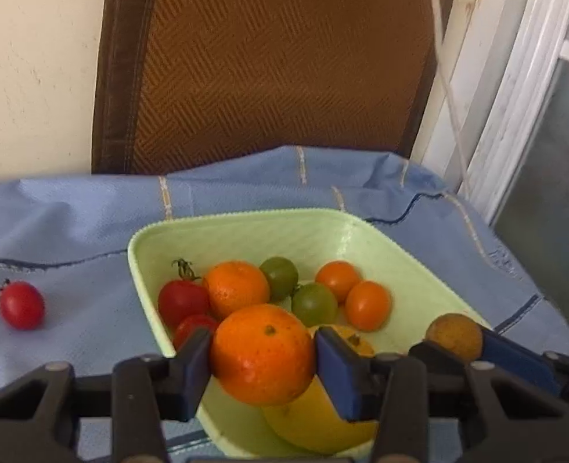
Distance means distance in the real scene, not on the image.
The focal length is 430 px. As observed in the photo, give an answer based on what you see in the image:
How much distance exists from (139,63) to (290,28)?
137mm

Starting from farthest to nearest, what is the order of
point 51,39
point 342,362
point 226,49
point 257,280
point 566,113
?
point 566,113 → point 226,49 → point 51,39 → point 257,280 → point 342,362

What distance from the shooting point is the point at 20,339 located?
0.680 ft

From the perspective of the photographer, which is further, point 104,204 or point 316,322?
point 104,204

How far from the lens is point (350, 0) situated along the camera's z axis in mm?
366

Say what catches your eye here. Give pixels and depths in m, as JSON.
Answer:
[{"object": "red tomato", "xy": [21, 305], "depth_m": 0.210}, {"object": "pale green tray", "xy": [306, 227], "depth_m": 0.307}, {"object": "yellow fruit", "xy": [317, 419], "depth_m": 0.172}]

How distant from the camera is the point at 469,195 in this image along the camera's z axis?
540mm

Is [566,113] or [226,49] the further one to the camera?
[566,113]

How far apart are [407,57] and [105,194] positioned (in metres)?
0.350

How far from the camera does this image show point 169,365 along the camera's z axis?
0.109 m

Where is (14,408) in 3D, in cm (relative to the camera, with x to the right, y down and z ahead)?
(-5.8, 3.8, 7.4)

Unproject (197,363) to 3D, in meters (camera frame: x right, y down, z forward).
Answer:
(-0.025, 0.039, 0.121)

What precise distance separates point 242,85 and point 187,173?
94mm

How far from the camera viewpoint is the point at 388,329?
0.284 metres

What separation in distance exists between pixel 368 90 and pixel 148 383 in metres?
0.418

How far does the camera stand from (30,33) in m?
0.267

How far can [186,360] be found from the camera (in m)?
0.114

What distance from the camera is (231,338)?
13.9 centimetres
